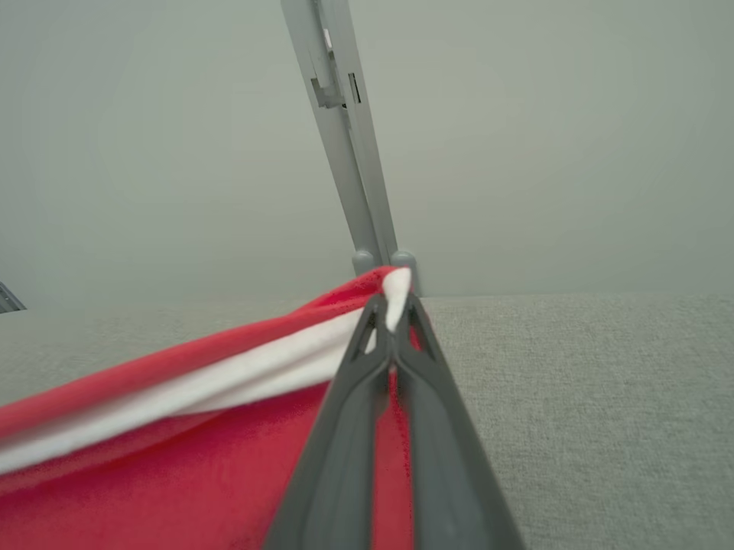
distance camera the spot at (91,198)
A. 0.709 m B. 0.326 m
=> A
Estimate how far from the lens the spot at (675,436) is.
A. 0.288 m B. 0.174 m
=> B
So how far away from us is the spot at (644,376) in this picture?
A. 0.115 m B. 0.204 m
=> B
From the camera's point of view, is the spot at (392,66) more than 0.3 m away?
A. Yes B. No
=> A
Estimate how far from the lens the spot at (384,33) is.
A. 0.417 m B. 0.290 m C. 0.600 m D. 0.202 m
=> A
